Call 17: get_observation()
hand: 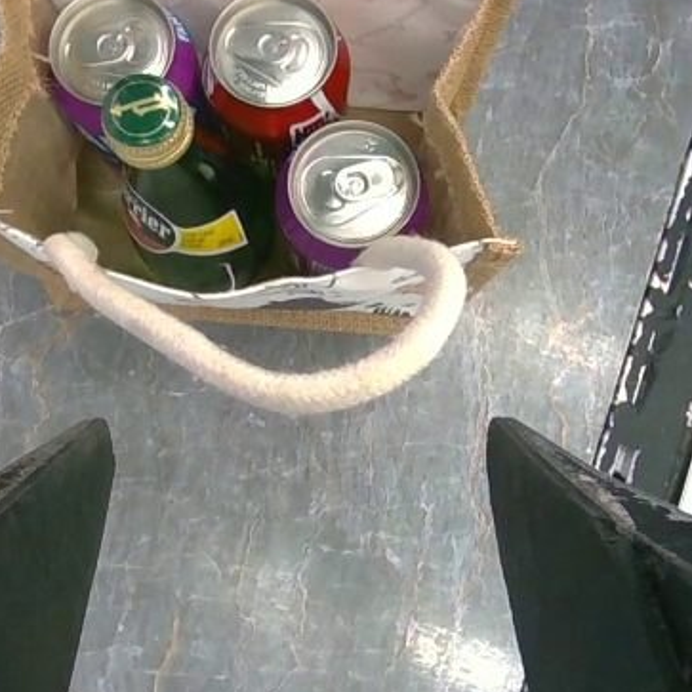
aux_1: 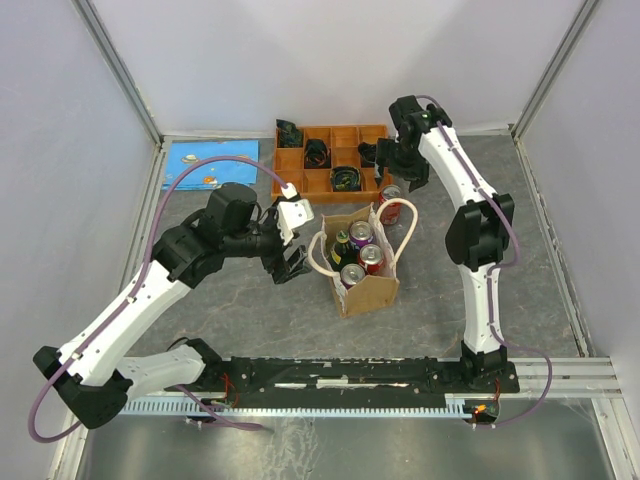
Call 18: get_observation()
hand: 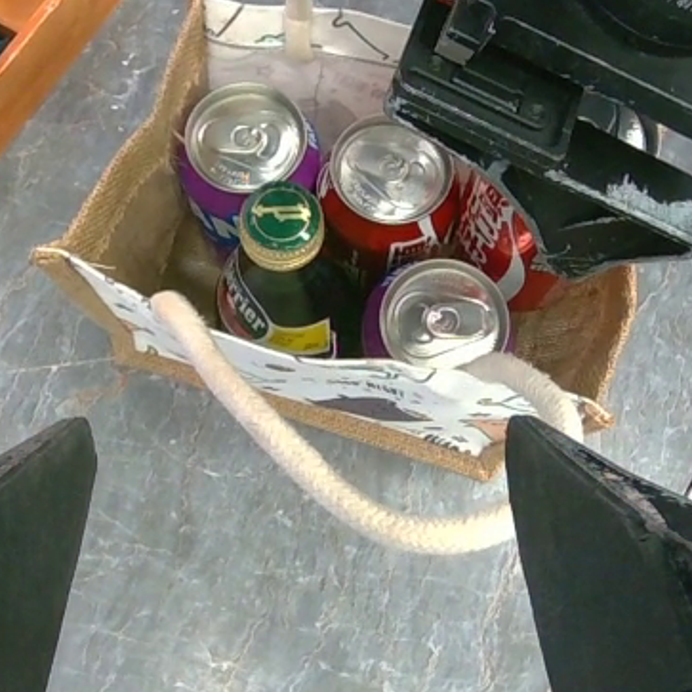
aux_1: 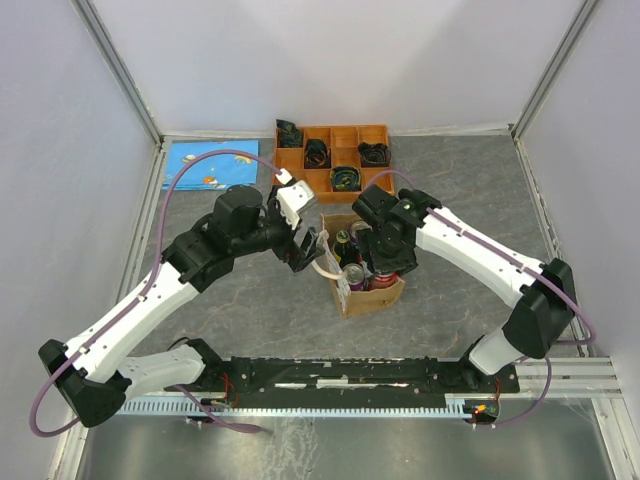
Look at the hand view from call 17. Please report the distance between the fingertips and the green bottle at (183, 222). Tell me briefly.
160 mm away.
